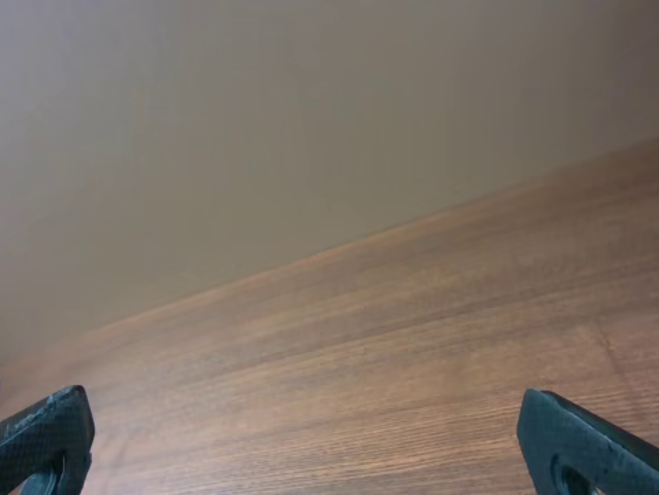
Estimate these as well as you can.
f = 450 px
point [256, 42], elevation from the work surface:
29 centimetres
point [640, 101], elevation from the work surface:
5 centimetres
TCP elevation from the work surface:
19 centimetres
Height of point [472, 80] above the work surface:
15 centimetres
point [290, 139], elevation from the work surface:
17 centimetres
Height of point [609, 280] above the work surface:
0 centimetres
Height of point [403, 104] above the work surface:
15 centimetres
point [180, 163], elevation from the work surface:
20 centimetres
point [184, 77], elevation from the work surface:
29 centimetres
